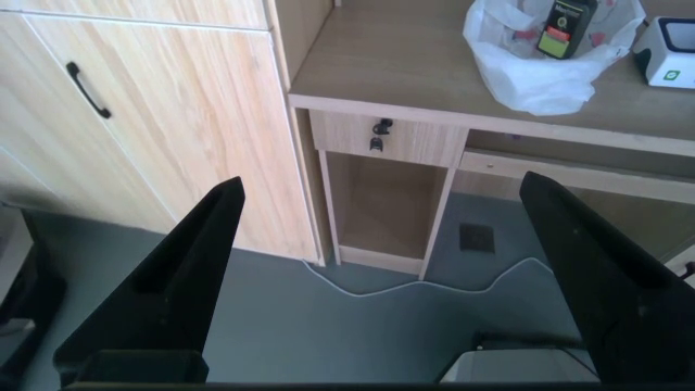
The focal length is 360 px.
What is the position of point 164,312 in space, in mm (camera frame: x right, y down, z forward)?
(-40, 25, 80)

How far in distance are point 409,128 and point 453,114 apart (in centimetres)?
8.7

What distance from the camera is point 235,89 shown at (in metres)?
0.679

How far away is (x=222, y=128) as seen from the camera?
766 mm

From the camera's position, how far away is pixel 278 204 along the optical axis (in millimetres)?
941

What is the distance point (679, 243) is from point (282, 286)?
3.397 feet

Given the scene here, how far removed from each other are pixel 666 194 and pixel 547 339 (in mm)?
575

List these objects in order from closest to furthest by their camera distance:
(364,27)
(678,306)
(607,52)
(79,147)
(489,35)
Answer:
(678,306) → (607,52) → (489,35) → (364,27) → (79,147)

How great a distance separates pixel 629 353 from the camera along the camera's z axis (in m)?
0.082

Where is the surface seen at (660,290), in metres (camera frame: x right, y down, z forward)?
(0.069, 0.020, 0.078)

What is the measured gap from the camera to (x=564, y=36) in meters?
0.672

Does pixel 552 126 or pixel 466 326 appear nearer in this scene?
pixel 552 126

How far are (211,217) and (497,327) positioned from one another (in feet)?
3.822

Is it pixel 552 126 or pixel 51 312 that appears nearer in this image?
pixel 552 126

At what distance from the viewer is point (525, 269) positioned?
1189mm

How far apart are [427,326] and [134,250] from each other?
39.97 inches

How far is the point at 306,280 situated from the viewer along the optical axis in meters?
1.190

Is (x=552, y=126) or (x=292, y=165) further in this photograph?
(x=292, y=165)

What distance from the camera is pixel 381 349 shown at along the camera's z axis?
105.5 cm

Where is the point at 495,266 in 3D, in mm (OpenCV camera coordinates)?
(506, 219, 1199)

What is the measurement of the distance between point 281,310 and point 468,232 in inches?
27.26

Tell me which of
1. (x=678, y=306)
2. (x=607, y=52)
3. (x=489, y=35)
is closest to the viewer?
(x=678, y=306)

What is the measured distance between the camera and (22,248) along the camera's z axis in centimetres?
104.9
